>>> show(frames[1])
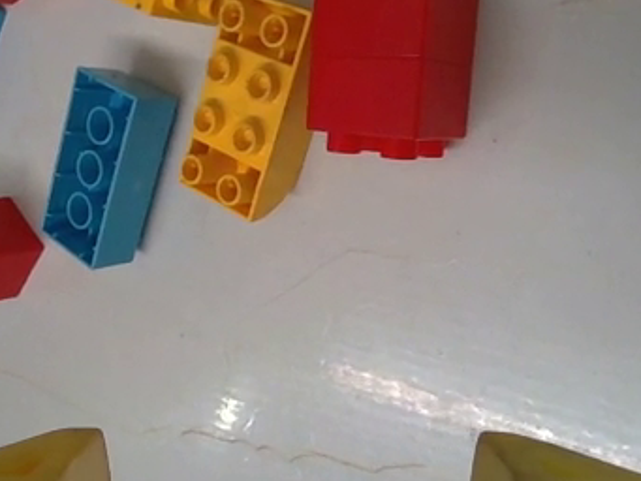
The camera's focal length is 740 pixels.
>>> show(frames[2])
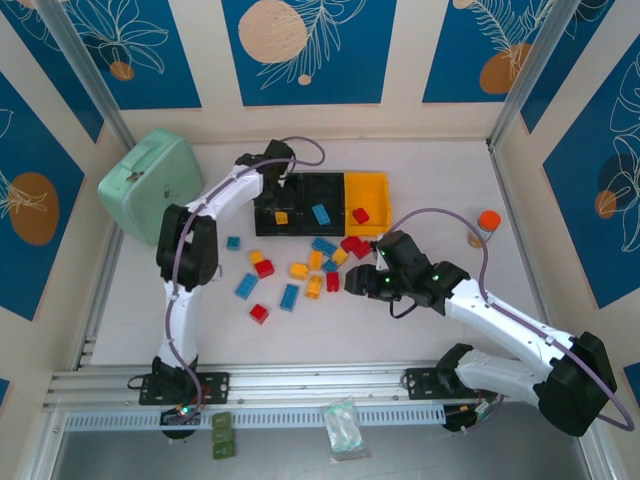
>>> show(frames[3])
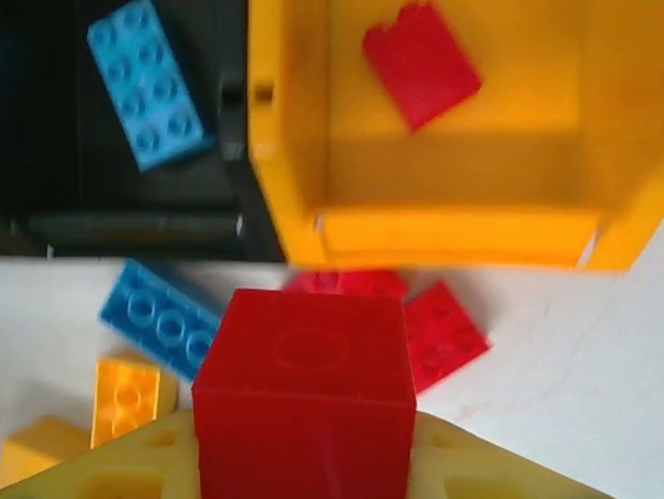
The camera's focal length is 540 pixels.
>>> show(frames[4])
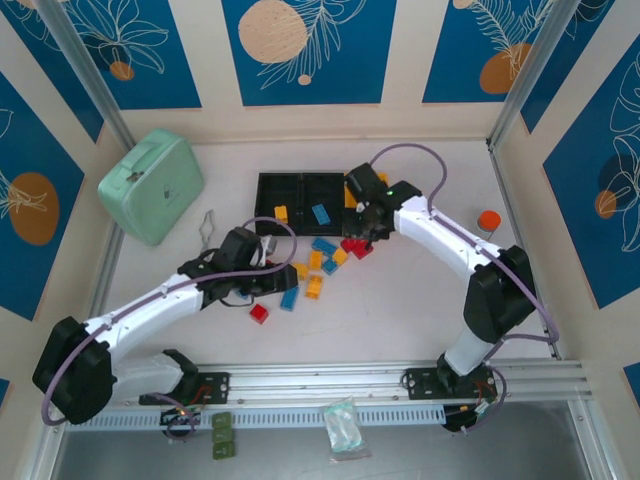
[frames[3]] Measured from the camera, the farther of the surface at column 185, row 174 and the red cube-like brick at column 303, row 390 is the surface at column 185, row 174.
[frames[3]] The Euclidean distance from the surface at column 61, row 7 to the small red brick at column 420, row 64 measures 16.1 cm.
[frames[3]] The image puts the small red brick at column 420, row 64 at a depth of 21.0 cm.
